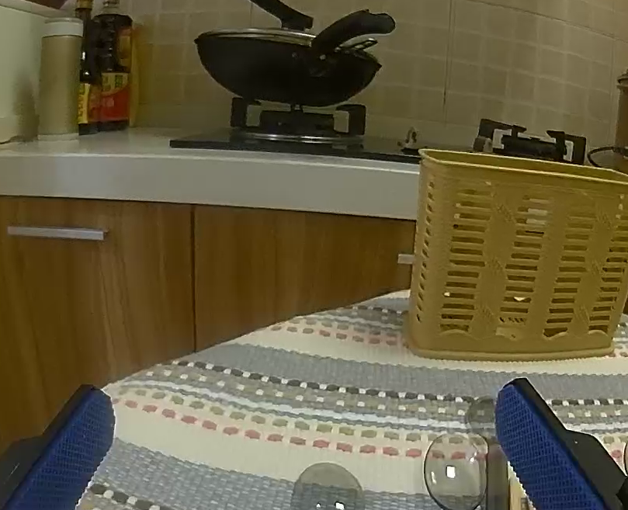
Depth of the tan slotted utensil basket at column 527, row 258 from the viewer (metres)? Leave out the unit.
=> 0.317
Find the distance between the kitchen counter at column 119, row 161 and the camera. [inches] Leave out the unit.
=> 19.3
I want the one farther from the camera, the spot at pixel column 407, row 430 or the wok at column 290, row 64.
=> wok at column 290, row 64
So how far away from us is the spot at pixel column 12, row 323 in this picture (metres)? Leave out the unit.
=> 0.570
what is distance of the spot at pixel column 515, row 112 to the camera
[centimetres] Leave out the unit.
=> 103.2
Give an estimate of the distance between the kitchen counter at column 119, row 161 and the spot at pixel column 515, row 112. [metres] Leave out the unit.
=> 0.912
